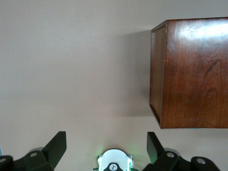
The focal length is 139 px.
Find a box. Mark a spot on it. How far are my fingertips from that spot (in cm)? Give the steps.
Where the fingertips would meet: pixel (106, 139), depth ≈ 16.4 cm
Box: pixel (192, 71), depth ≈ 41.6 cm
Forward = object depth − fingertip depth = 41.6 − 16.4 = 25.2 cm
Right of the fingertips ≈ 24.5 cm
Down from the fingertips ≈ -11.0 cm
Distance = √(forward² + right² + down²) = √(25.2² + 24.5² + (-11.0)²) = 36.8 cm
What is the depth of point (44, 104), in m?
0.705
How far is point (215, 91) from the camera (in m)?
0.429
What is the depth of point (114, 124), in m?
0.714
